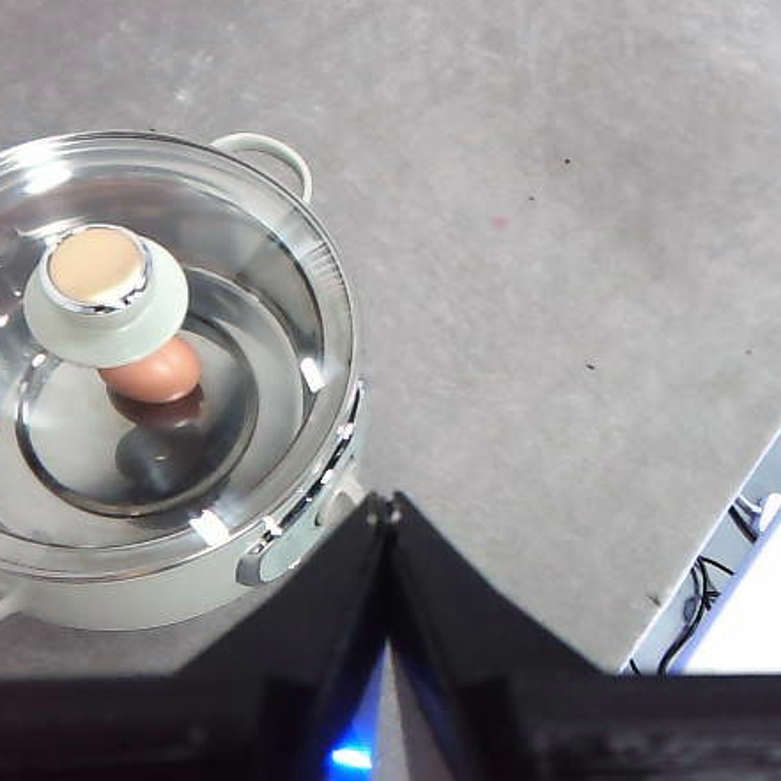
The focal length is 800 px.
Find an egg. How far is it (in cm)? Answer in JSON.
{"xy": [160, 371], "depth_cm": 41.9}
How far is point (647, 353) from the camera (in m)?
0.59
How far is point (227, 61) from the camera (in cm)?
65.3
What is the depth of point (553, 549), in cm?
51.5
